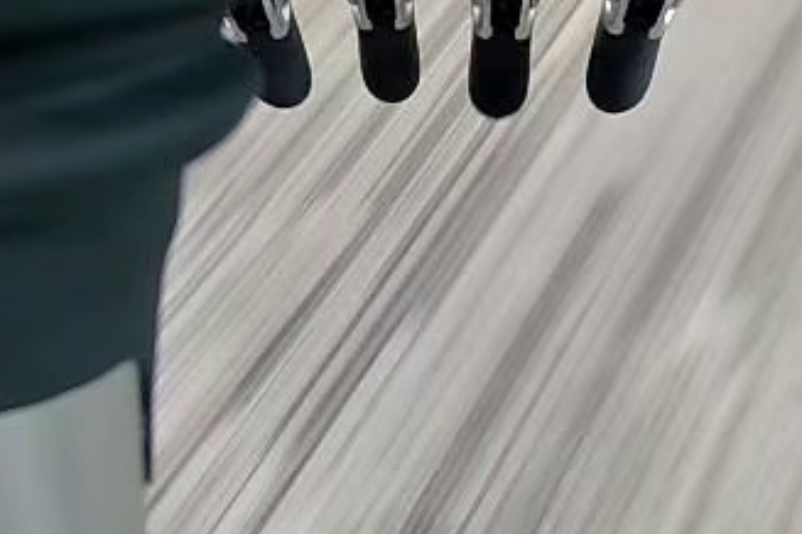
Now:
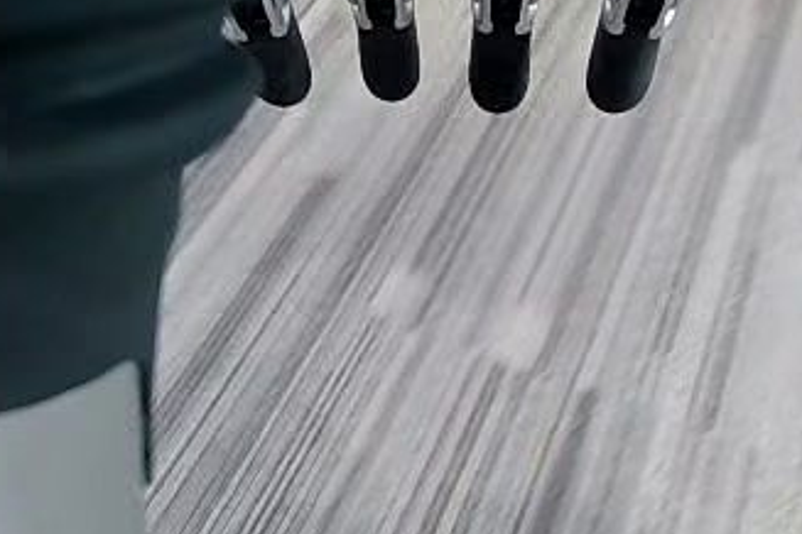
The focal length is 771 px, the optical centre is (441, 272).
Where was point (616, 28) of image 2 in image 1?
on the gripper
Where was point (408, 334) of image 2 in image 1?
[734, 371]
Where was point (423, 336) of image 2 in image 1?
[754, 374]
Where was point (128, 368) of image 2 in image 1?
on the gripper
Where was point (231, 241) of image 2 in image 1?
[512, 264]
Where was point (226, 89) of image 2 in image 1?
on the gripper
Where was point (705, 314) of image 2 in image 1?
out of view
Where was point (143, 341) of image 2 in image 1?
on the gripper
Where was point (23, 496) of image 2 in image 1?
on the gripper
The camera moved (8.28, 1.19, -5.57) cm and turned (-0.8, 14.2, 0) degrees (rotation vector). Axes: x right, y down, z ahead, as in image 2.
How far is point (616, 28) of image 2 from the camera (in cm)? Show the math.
Same point in image 1: it moves with the camera, so can't triangulate
Estimated depth ~ 14.5 cm
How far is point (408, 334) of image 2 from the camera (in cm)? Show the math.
Same point in image 1: (734, 371)
Lens distortion: small
Corrected for the turn = (734, 371) rotated by (0.8, -14.2, 0) degrees = (530, 355)
Parallax in x = 530 - 408 = 122 px
Pixels from centre = 530 - 441 = 89 px
Depth = (focal length * move right - pixels from centre * move ahead) / parallax = (771 * 8.28 - 89 * (-5.57)) / 122 = (6383.88 - (-495.73)) / 122 = 6879.61 / 122 = 56.4 cm
